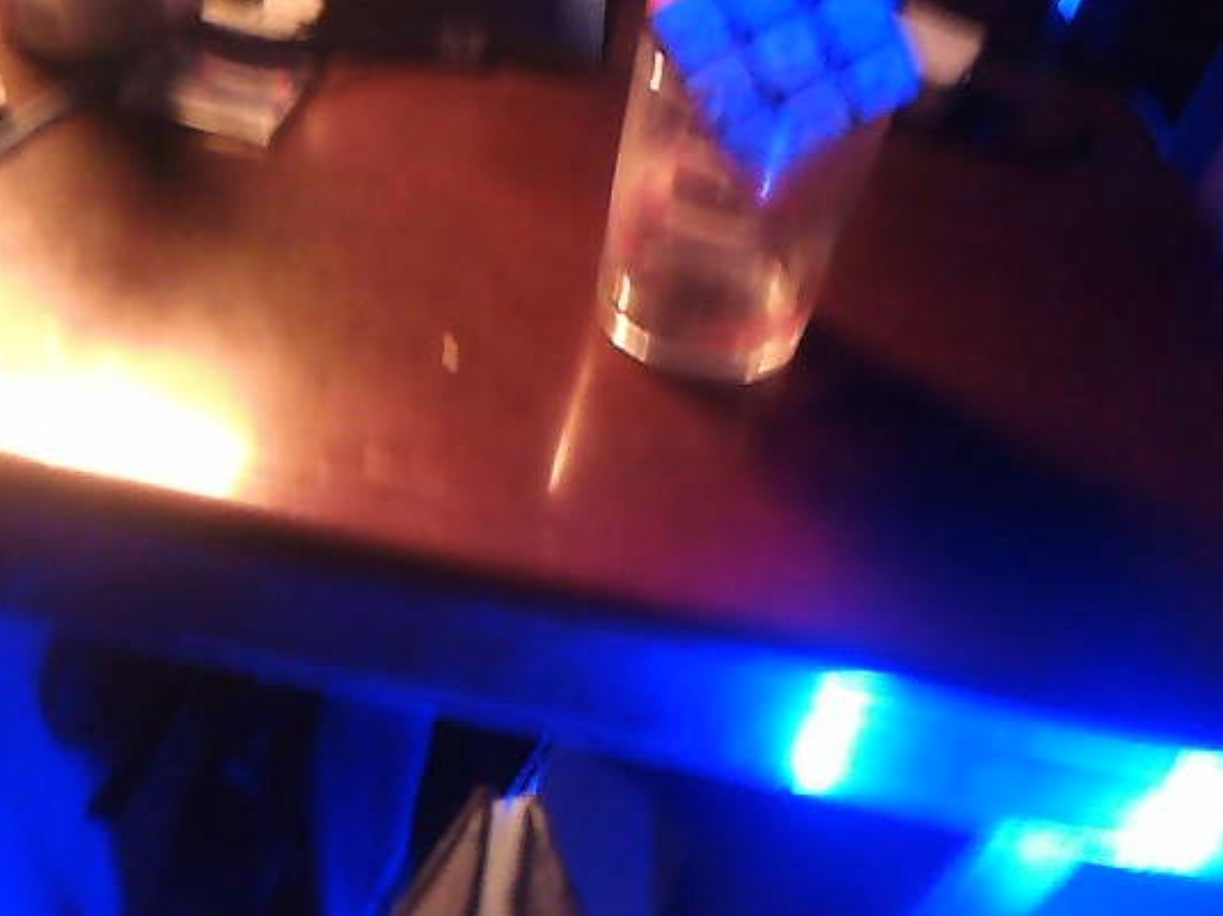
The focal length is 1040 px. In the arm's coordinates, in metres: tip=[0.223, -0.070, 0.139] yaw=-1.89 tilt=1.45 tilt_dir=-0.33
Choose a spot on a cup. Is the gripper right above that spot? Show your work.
Cup: at (724, 243)
Spot straight below the gripper: below the image
Offset right in the image ≈ 0.051 m
Offset up in the image ≈ 0.226 m
Image right, in the arm's axes = (cos(yaw), sin(yaw)) = (cos(-1.89), sin(-1.89)) = (-0.314, -0.949)
Image up, in the arm's axes = (-sin(yaw), cos(yaw)) = (0.949, -0.314)
Move = offset right × image right + offset up × image up = 0.051 × (-0.314, -0.949) + 0.226 × (0.949, -0.314) = (0.198, -0.119) m
Target = tip + move = (0.223, -0.070) + (0.198, -0.119) = (0.421, -0.189) m
Distance to move = √(0.198² + (-0.119)²) = 0.231 m
Lined up (within 0.02 m)? 0.231 ≥ 0.02, so no
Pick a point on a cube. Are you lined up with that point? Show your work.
Cube: at (784, 14)
Spot straight below the gripper: below the image
Offset right in the image ≈ 0.051 m
Offset up in the image ≈ 0.230 m
Image right, in the arm's axes = (cos(yaw), sin(yaw)) = (cos(-1.89), sin(-1.89)) = (-0.314, -0.949)
Image up, in the arm's axes = (-sin(yaw), cos(yaw)) = (0.949, -0.314)
Move = offset right × image right + offset up × image up = 0.051 × (-0.314, -0.949) + 0.230 × (0.949, -0.314) = (0.202, -0.121) m
Target = tip + move = (0.223, -0.070) + (0.202, -0.121) = (0.425, -0.191) m
Distance to move = √(0.202² + (-0.121)²) = 0.235 m
Lined up (within 0.02 m)? 0.235 ≥ 0.02, so no
